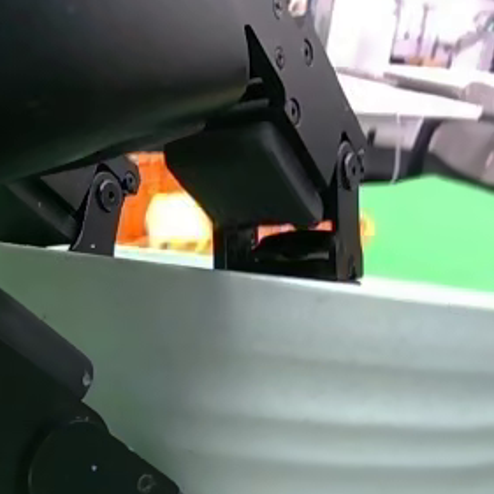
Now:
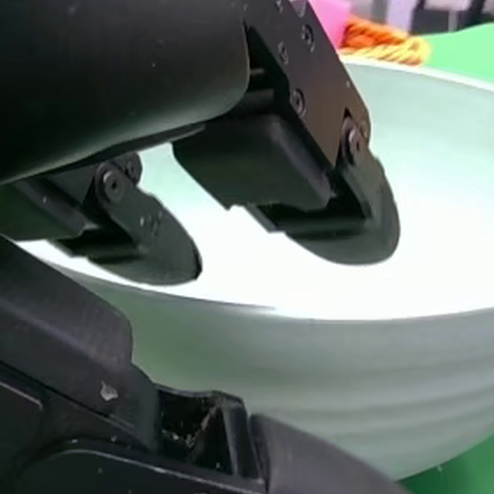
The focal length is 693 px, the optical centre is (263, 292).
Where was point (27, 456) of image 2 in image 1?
on the gripper
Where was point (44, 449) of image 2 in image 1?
on the gripper
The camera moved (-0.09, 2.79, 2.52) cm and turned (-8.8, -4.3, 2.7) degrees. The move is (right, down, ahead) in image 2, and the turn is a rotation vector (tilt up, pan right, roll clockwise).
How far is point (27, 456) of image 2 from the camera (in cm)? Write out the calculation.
In image 1: it moves with the camera, so can't triangulate
Estimated depth ≈ 8.1 cm
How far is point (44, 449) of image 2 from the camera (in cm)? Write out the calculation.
In image 1: it moves with the camera, so can't triangulate
Estimated depth ≈ 8.2 cm
